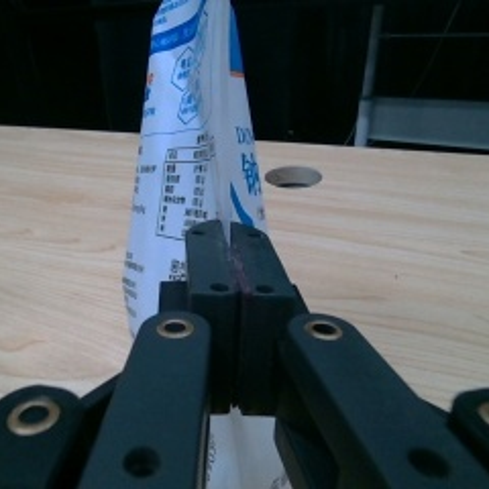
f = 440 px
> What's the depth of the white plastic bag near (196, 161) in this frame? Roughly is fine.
Estimated at 14 centimeters.
